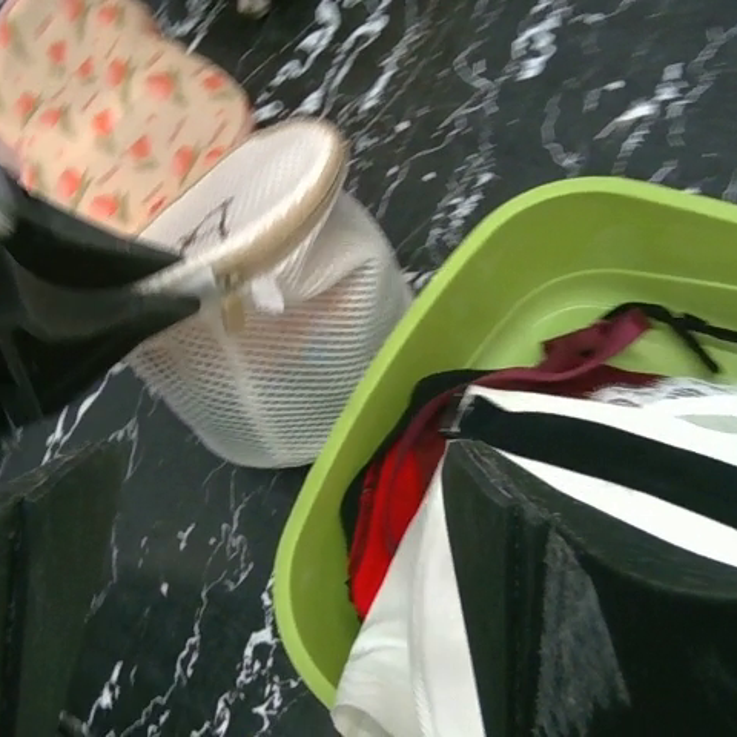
How far away from the fingertips is the dark red cloth at pixel (x=384, y=498)?
Answer:
About 19.0 centimetres.
How far forward, along the gripper's axis, is the green bin at pixel (x=601, y=241) from the tips of the jaws?
Answer:
About 18.4 centimetres.
For the next grasp on the green bin at pixel (x=601, y=241), shift left or shift right?
Answer:
Right.
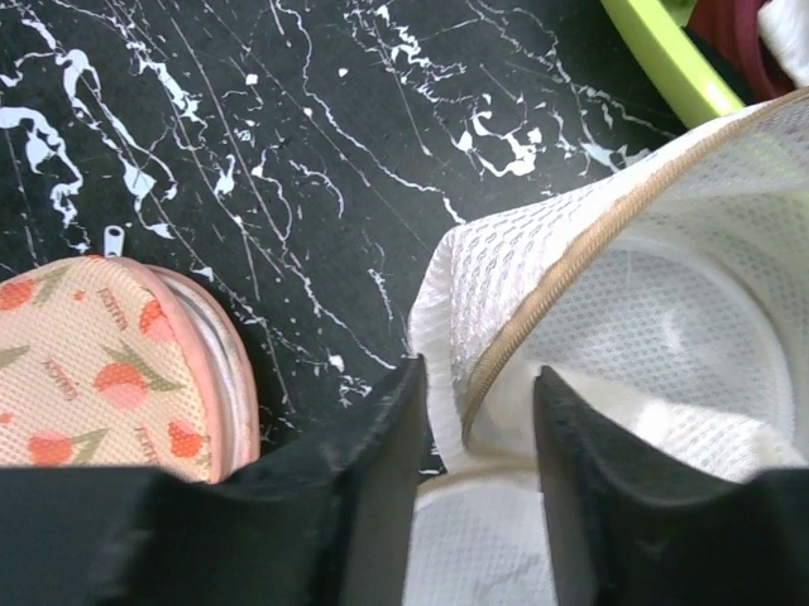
How far away from the fingertips is the flamingo-patterned pouch at pixel (x=105, y=371)?
Answer:
About 20.1 centimetres.
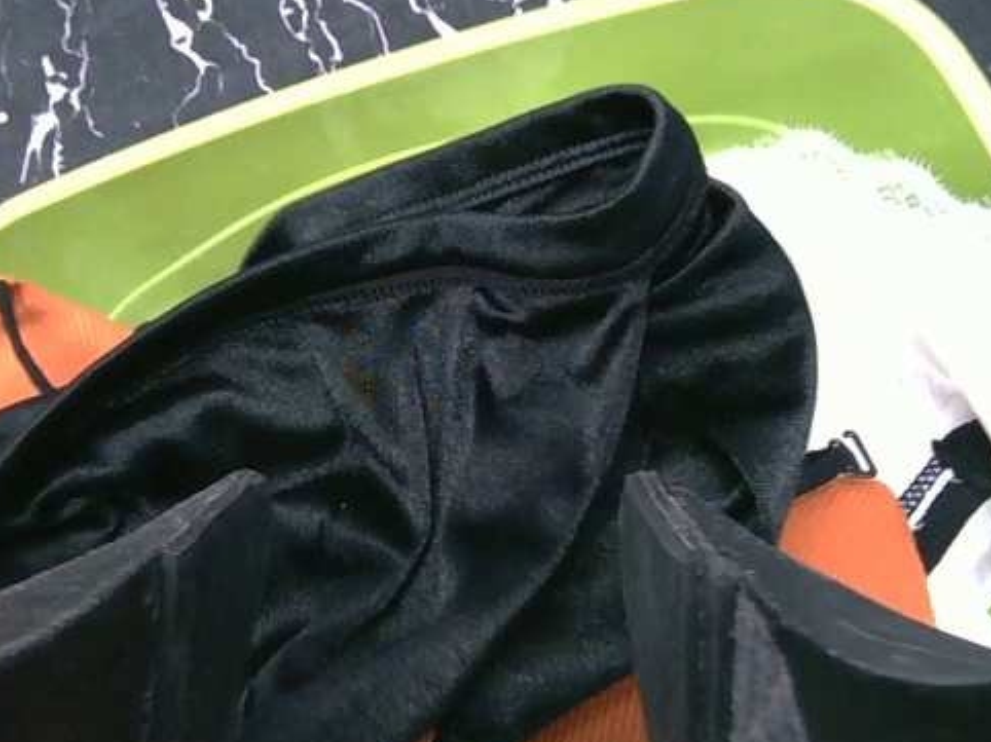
How far away from the fingertips is the green basket at pixel (x=778, y=40)?
Answer:
About 18.5 centimetres.
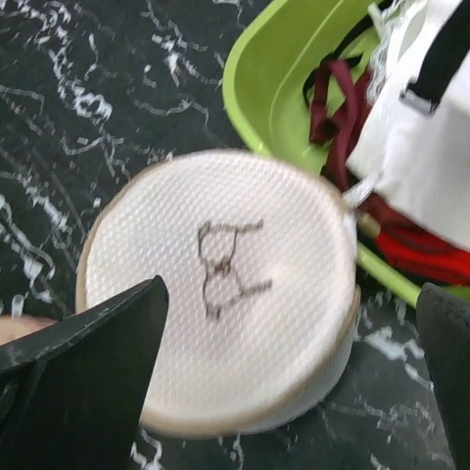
How far away from the fingertips is the laundry bag at pixel (x=225, y=222)?
Answer:
About 9.7 centimetres.
